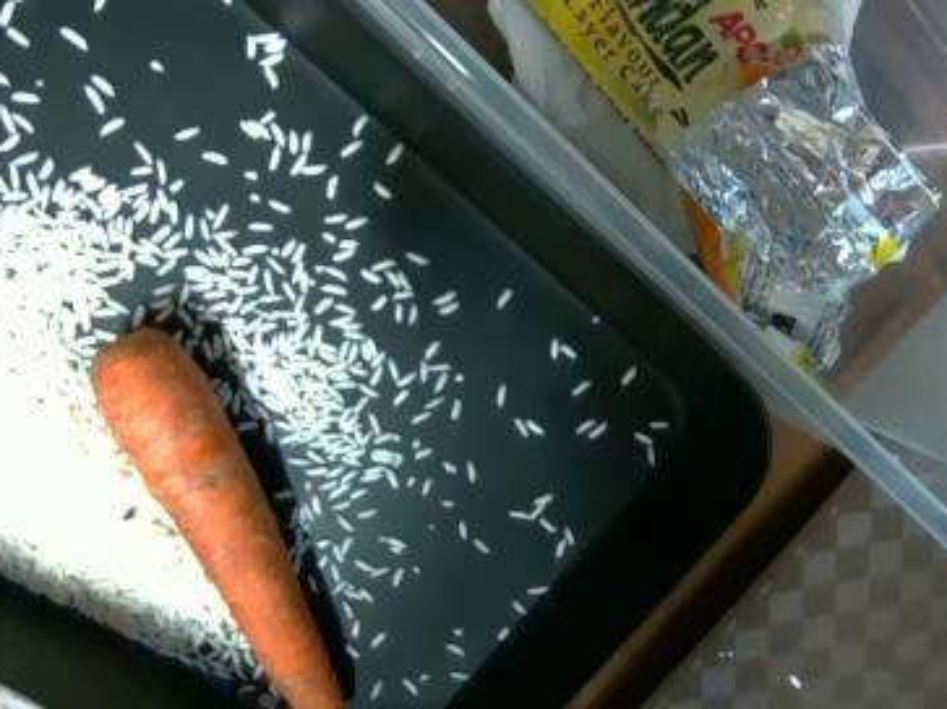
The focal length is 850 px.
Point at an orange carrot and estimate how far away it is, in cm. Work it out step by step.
Position in the image: (176, 434)
Opposite edges: (195, 552), (270, 509)
Apparent size = √((270 - 195)² + (552 - 509)²) = 86 px
True size ≈ 2.4 cm
Distance from the camera = focal length · true size / apparent size = 850 · 2.4 / 86 = 23.7 cm
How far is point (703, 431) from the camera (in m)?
0.269
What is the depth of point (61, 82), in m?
0.216
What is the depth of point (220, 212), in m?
0.231
